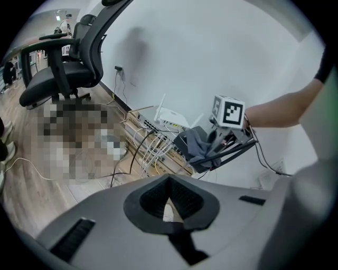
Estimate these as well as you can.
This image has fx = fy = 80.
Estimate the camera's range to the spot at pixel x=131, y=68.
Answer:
55.9 centimeters.
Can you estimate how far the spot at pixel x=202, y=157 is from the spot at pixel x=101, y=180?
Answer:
60.1 centimeters.
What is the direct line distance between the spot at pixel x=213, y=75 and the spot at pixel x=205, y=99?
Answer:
14.7 centimeters.
